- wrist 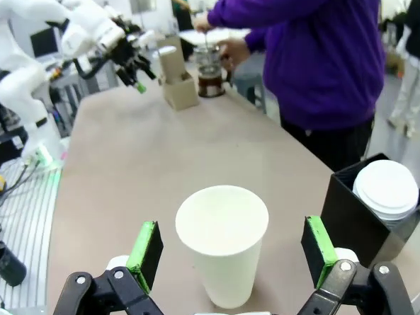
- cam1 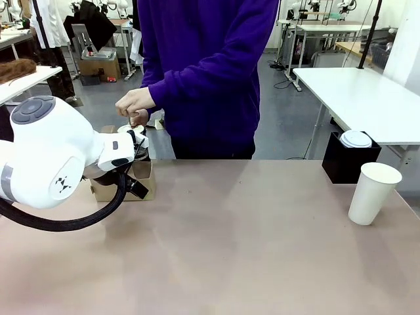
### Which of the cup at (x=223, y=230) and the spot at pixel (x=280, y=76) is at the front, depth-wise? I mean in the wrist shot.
In the depth comparison of the cup at (x=223, y=230) and the spot at pixel (x=280, y=76), the closer one is the cup at (x=223, y=230).

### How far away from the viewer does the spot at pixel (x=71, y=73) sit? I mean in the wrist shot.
The range from the camera to the spot at pixel (x=71, y=73) is 205.0 cm.

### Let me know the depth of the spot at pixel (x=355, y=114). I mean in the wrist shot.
The range from the camera to the spot at pixel (x=355, y=114) is 58.5 cm.

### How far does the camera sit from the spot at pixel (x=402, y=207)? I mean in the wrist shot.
The camera is separated from the spot at pixel (x=402, y=207) by 23.1 cm.

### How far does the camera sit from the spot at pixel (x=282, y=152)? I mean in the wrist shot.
Along the camera's viewing axis, the spot at pixel (x=282, y=152) is 58.2 cm out.

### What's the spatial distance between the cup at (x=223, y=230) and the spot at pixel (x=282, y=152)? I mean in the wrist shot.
Going straight from the cup at (x=223, y=230) to the spot at pixel (x=282, y=152) covers 39.5 cm.

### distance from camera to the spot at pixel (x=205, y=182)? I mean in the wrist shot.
The distance between the camera and the spot at pixel (x=205, y=182) comes out to 52.8 cm.

